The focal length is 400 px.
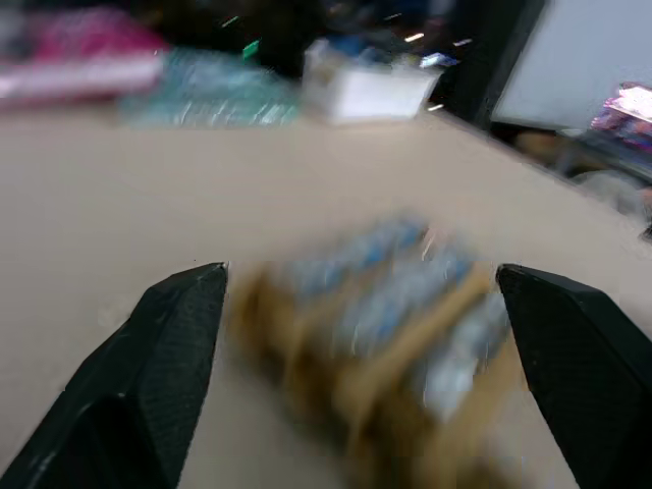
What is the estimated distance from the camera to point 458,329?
0.717 feet

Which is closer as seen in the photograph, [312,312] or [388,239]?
[312,312]

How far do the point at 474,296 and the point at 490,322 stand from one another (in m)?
0.020

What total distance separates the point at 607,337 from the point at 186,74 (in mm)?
549

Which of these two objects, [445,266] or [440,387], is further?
[445,266]

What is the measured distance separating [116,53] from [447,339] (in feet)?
1.368

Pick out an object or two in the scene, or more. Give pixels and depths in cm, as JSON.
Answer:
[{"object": "tray", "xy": [392, 378], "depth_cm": 17.9}]

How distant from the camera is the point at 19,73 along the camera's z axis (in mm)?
353

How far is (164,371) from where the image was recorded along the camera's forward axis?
0.066m

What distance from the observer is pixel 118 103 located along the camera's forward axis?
1.418ft

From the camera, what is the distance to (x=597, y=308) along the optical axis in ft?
0.234

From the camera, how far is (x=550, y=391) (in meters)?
0.079

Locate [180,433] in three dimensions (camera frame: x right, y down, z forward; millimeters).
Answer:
(-26, 33, 72)

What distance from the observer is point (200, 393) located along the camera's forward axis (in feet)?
0.272

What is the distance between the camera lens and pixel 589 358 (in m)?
0.068

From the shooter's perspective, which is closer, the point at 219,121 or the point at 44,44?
the point at 44,44

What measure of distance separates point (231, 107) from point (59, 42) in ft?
0.606

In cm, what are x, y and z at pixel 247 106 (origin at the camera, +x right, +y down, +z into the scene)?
(-10.1, -18.2, 51.8)
